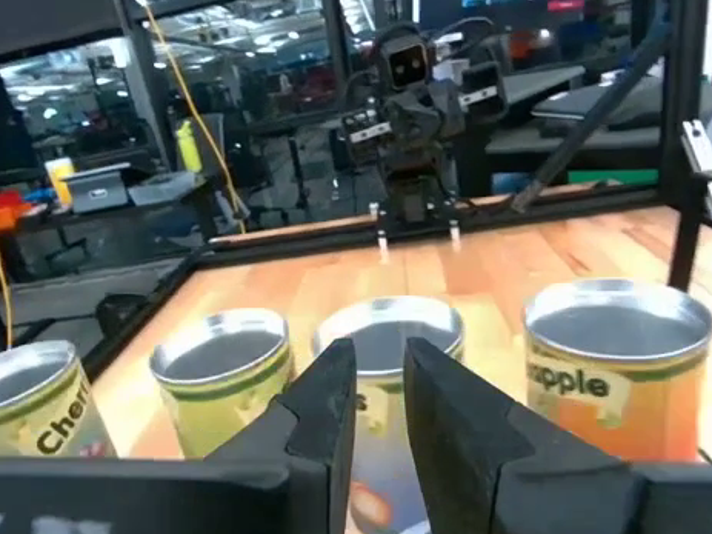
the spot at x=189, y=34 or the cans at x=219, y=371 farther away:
The spot at x=189, y=34
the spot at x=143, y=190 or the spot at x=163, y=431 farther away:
The spot at x=143, y=190
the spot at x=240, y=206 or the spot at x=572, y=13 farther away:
The spot at x=240, y=206
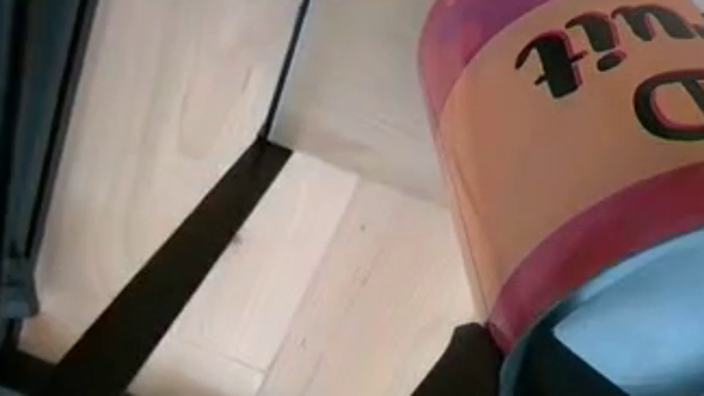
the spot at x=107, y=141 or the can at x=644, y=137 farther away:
The spot at x=107, y=141
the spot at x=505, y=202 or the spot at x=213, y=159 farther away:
The spot at x=213, y=159
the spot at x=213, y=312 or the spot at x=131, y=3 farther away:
The spot at x=213, y=312
